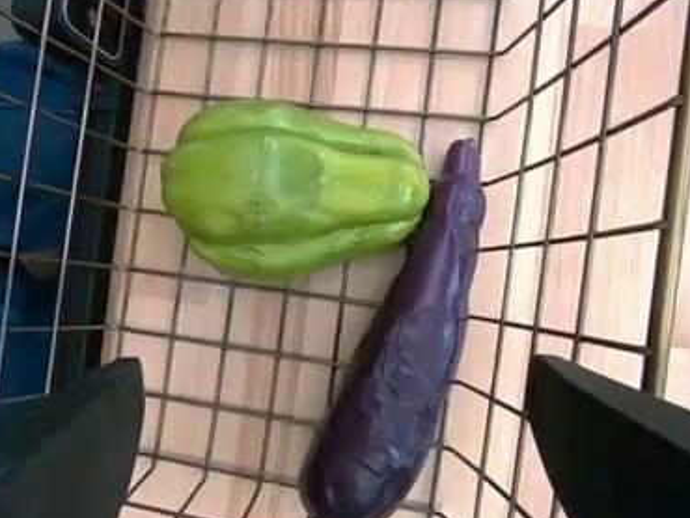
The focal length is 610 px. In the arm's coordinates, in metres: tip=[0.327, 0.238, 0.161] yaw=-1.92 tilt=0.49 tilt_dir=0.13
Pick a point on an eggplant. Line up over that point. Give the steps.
Eggplant: pixel (401, 373)
Going straight down, the gripper lands at: (382, 352)
Offset right in the image ≈ 0.007 m
Offset up in the image ≈ -0.008 m
Image right, in the arm's axes = (cos(yaw), sin(yaw)) = (cos(-1.92), sin(-1.92)) = (-0.342, -0.940)
Image up, in the arm's axes = (-sin(yaw), cos(yaw)) = (0.940, -0.342)
Move = offset right * image right + offset up * image up = 0.007 * (-0.342, -0.940) + (-0.008) * (0.940, -0.342) = (-0.010, -0.004) m
New position = tip + move = (0.327, 0.238) + (-0.010, -0.004) = (0.317, 0.234) m
Length of the move = sqrt((-0.010)^2 + (-0.004)^2) = 0.011 m
Lined up to begin with (within 0.02 m)? 0.011 < 0.02, so yes
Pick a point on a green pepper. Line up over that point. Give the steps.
Green pepper: pixel (289, 190)
Going straight down, the gripper lands at: (382, 352)
Offset right in the image ≈ -0.031 m
Offset up in the image ≈ 0.059 m
Image right, in the arm's axes = (cos(yaw), sin(yaw)) = (cos(-1.92), sin(-1.92)) = (-0.342, -0.940)
Image up, in the arm's axes = (-sin(yaw), cos(yaw)) = (0.940, -0.342)
Move = offset right * image right + offset up * image up = -0.031 * (-0.342, -0.940) + 0.059 * (0.940, -0.342) = (0.066, 0.009) m
New position = tip + move = (0.327, 0.238) + (0.066, 0.009) = (0.393, 0.247) m
Length of the move = sqrt(0.066^2 + 0.009^2) = 0.067 m
Lined up to begin with (within 0.02 m)? 0.067 >= 0.02, so no
